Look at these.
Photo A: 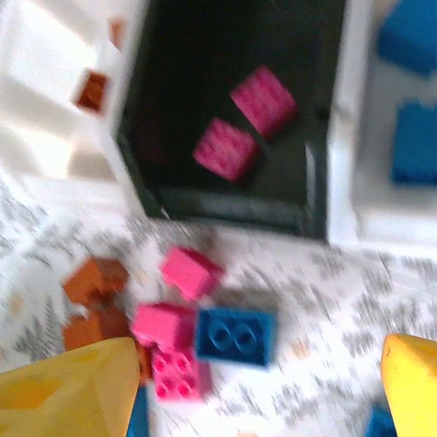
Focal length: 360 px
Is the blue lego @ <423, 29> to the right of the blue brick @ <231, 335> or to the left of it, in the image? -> right
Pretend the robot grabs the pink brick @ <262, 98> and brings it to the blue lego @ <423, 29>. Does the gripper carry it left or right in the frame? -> right
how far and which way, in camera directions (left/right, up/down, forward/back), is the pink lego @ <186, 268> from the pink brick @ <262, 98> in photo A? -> left: 2 inches, down: 4 inches and back: 1 inch
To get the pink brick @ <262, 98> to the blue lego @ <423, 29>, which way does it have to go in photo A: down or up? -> up
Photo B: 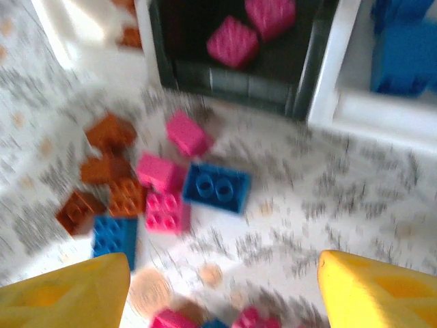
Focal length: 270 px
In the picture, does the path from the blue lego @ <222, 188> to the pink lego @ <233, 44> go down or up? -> up
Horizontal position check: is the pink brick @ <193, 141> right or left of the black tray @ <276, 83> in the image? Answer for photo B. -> left
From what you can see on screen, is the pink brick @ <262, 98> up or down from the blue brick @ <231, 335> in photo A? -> up
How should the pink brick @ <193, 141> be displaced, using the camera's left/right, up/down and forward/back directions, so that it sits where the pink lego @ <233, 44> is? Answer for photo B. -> right: 1 inch, up: 3 inches and forward: 1 inch
